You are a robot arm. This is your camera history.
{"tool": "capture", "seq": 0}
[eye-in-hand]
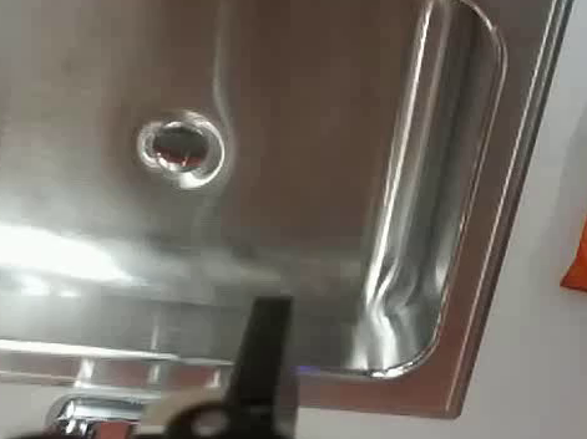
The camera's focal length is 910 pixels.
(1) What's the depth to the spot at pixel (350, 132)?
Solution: about 697 mm
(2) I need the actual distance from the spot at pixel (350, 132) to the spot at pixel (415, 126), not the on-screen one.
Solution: about 50 mm
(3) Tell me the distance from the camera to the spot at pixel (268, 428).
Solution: about 115 mm
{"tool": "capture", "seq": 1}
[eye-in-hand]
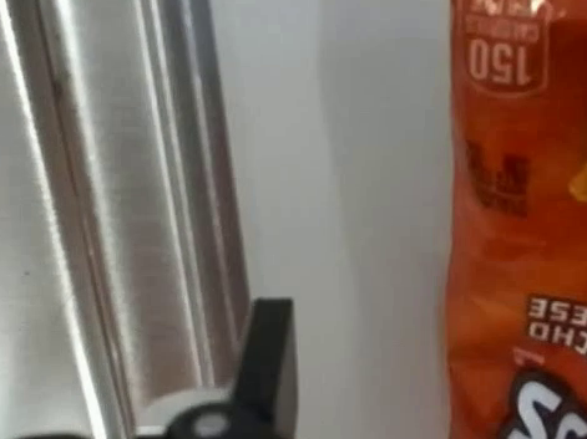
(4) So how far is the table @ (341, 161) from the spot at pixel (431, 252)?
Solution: about 36 mm
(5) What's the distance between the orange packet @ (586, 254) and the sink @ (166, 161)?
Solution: about 94 mm
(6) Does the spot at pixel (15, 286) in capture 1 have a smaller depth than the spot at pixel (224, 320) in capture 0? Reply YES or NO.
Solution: YES
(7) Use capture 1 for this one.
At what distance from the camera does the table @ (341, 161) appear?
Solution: about 228 mm
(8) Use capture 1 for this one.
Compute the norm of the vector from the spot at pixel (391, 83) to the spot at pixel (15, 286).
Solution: about 177 mm
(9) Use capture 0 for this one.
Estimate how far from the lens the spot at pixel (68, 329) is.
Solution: about 720 mm
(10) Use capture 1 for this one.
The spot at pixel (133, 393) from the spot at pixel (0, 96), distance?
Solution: about 124 mm
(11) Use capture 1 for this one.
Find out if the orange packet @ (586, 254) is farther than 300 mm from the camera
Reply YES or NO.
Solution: NO
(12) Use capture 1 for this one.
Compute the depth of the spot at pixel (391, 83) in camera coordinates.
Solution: about 221 mm
